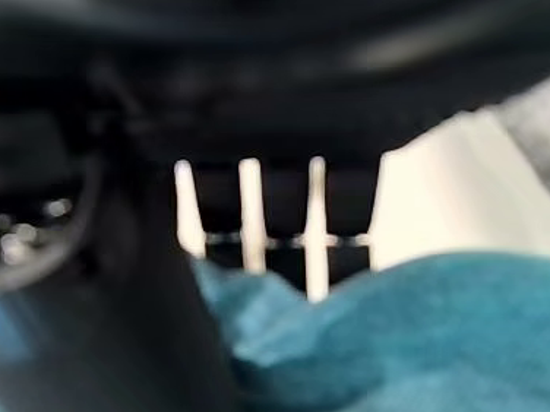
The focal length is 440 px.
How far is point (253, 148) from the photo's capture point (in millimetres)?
70

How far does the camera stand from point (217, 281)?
0.341ft

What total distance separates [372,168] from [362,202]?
1.2 centimetres

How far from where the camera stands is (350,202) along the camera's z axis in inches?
4.69

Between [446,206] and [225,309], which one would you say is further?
[446,206]

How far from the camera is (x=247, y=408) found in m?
0.084

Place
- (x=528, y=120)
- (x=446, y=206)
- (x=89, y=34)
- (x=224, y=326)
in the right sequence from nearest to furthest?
(x=89, y=34) → (x=224, y=326) → (x=446, y=206) → (x=528, y=120)

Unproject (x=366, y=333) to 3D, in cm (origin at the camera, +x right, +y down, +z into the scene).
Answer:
(1.9, 2.6, 8.9)

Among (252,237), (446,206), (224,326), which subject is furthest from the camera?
(446,206)

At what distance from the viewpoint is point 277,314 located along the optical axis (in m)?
0.098

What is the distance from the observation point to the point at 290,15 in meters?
0.047

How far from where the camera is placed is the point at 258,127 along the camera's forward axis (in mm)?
61

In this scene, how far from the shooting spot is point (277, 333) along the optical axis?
0.304 feet

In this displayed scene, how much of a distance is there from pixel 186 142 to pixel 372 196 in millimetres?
67

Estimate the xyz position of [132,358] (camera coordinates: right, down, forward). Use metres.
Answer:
(-0.020, 0.022, 0.061)

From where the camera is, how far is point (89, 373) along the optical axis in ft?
0.190

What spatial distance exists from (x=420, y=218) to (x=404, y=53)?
44.2 cm

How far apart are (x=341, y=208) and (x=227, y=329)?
4.7 centimetres

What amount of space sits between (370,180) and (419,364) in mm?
46

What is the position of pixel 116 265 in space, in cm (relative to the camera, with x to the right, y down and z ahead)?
(-2.1, 0.8, 5.8)

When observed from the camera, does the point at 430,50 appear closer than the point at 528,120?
Yes

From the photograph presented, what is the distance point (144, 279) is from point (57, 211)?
0.049 feet
